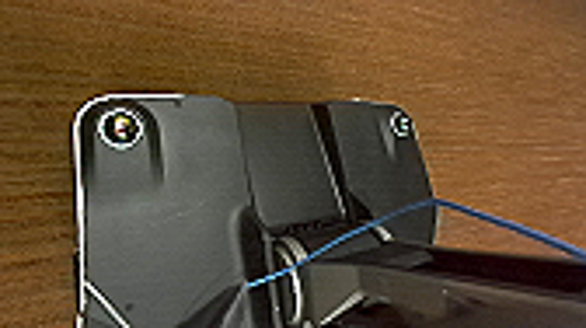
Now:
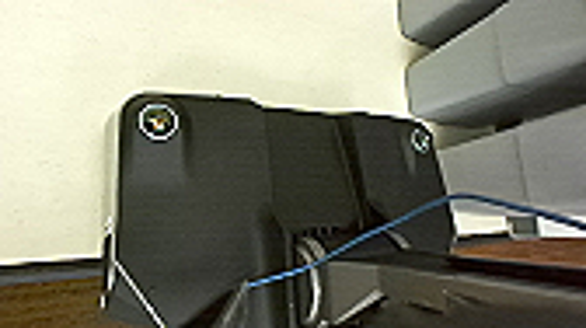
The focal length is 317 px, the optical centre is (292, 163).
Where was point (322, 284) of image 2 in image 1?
[304, 286]
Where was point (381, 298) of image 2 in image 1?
[364, 298]
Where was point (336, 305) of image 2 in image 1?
[320, 305]
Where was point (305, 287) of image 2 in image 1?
[287, 290]
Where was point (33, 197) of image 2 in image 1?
out of view
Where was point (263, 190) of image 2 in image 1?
[239, 191]
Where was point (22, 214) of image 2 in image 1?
out of view
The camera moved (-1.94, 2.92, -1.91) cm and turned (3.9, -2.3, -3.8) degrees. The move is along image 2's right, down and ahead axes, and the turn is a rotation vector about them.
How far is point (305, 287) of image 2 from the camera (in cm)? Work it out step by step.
In image 1: (287, 290)
Lens distortion: small
Without the rotation = (287, 290) rotated by (-3.9, 2.3, 3.8) degrees = (290, 316)
Shift in y = 316 - 287 = 29 px
Pixels from centre = 316 - 163 = 153 px
Depth = (focal length * move down - pixels from centre * move ahead) / shift = (317 * 2.92 - 153 * (-1.91)) / 29 = (925.64 - (-292.23)) / 29 = 1217.87 / 29 = 42.0 cm
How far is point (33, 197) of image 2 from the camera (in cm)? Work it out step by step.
In image 1: out of view, so can't triangulate
Estimated depth: about 61.9 cm
